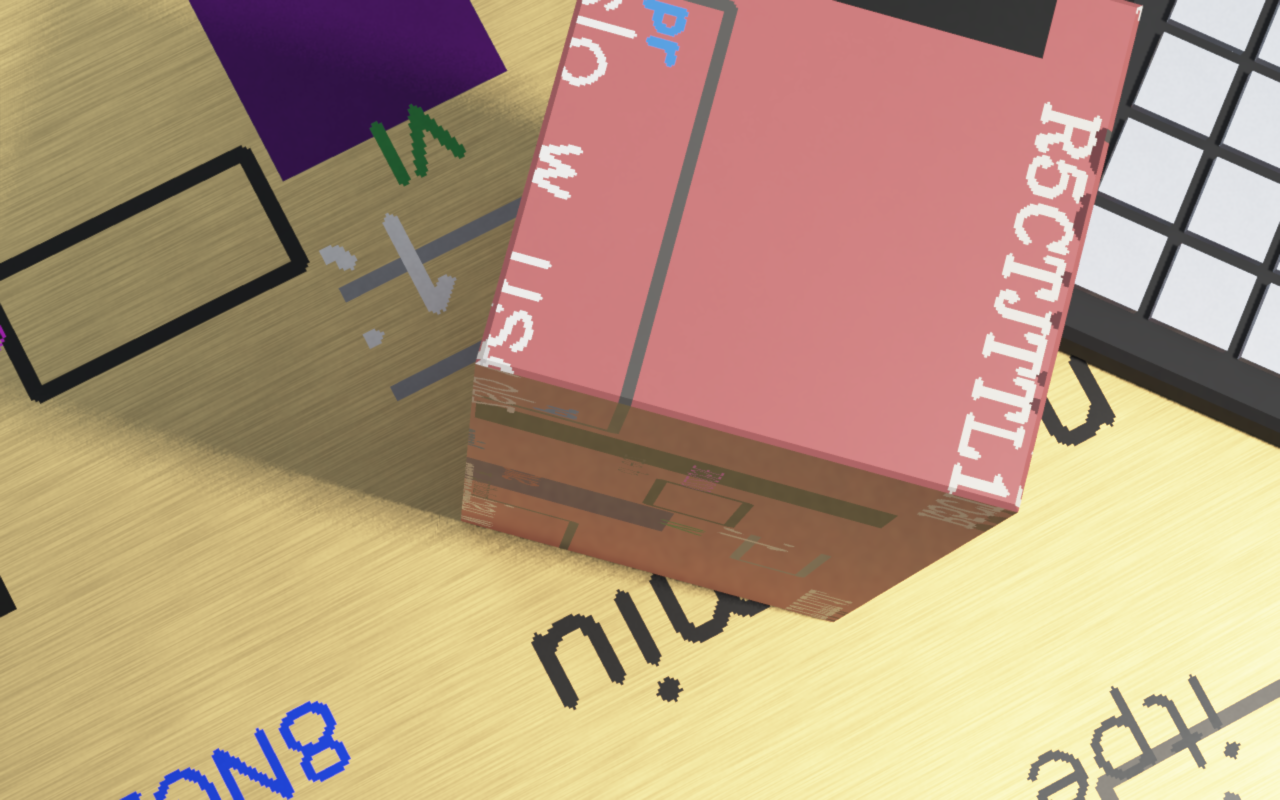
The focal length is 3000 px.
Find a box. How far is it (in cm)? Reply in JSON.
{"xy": [791, 285], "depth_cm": 40.2}
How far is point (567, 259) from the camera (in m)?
0.40
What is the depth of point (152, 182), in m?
0.59
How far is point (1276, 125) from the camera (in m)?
0.59
